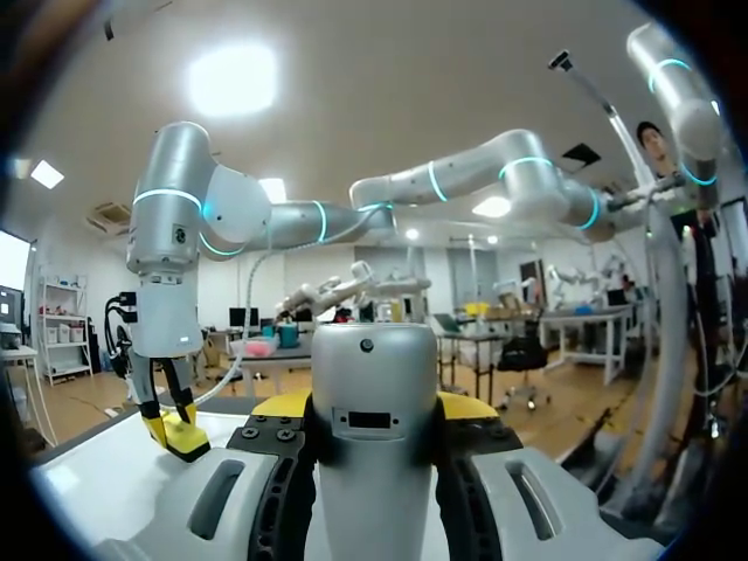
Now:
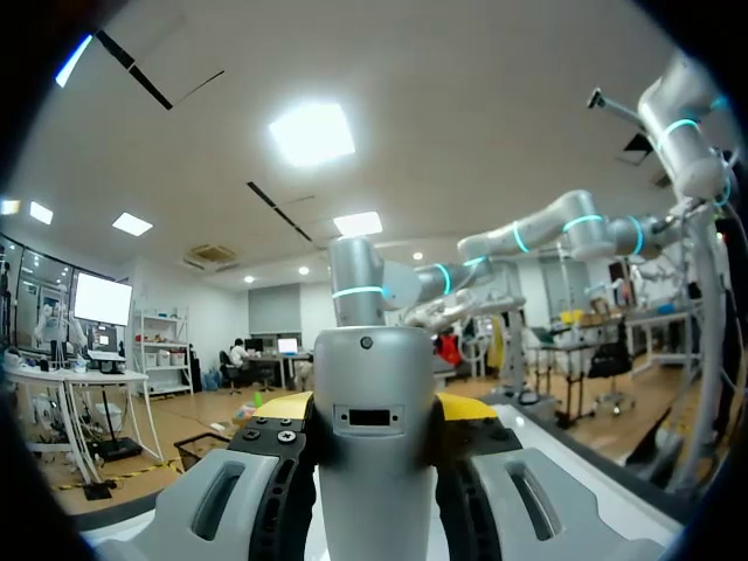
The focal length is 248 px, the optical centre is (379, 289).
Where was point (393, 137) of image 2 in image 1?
[314, 95]
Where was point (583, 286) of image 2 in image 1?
[492, 281]
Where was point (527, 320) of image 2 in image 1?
[429, 308]
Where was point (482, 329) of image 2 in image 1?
[381, 313]
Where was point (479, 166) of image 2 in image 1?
[400, 142]
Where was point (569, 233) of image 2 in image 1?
[508, 178]
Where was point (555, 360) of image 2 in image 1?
[459, 350]
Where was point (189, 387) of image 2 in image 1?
[89, 367]
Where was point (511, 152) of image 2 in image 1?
[438, 133]
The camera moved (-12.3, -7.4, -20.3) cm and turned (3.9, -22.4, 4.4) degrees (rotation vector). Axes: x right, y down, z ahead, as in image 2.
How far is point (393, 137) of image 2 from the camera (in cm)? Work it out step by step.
Match in image 1: (314, 95)
Lens distortion: too large to triangulate
Depth by eye: about 189.7 cm
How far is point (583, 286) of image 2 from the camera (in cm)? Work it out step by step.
Match in image 1: (492, 281)
Lens distortion: too large to triangulate
Depth by eye: about 365.2 cm
